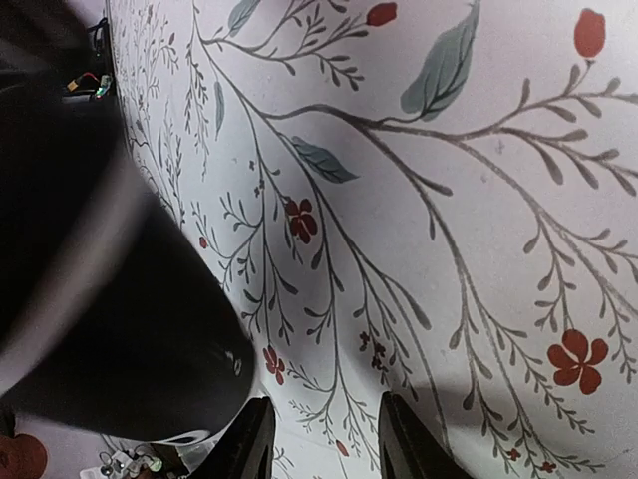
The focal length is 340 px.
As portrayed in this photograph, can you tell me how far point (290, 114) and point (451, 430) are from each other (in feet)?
0.349

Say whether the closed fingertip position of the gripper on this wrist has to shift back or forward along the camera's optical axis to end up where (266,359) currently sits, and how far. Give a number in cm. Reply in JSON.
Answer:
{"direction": "forward", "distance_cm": 5.7}

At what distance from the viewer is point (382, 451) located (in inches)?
3.74

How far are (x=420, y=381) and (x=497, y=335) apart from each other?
0.093 ft

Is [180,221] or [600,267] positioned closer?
[600,267]

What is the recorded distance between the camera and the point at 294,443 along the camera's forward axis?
14.9 cm

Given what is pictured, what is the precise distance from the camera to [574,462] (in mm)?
51

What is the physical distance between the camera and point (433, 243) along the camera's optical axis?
75 mm

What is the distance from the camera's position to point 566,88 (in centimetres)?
4.6

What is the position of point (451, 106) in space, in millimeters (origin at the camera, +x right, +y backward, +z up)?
(28, -65, 28)

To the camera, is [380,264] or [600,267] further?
[380,264]

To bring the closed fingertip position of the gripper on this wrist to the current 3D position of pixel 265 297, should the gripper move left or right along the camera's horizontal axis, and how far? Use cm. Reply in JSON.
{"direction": "left", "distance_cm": 2.4}

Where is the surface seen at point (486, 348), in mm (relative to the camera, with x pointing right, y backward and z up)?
(38, -68, -25)

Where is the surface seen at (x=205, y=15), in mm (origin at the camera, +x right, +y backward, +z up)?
(-58, -140, 111)

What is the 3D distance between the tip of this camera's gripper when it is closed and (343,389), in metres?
0.018

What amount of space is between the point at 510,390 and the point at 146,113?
0.290m

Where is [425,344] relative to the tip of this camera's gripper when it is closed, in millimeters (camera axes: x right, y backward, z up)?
(25, 12, 25)

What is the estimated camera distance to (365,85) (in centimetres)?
8.0

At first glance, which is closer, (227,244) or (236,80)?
(236,80)

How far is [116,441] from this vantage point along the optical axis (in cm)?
77.0

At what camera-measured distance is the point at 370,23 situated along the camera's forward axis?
7.4cm

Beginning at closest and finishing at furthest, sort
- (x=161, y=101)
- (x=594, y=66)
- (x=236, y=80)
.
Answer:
(x=594, y=66)
(x=236, y=80)
(x=161, y=101)

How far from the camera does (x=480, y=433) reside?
0.071 metres

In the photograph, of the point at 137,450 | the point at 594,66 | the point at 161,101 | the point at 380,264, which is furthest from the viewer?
the point at 137,450

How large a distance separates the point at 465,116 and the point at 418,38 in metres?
0.022

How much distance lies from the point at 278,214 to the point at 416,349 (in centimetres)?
6.6

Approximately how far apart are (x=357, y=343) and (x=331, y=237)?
0.111 ft
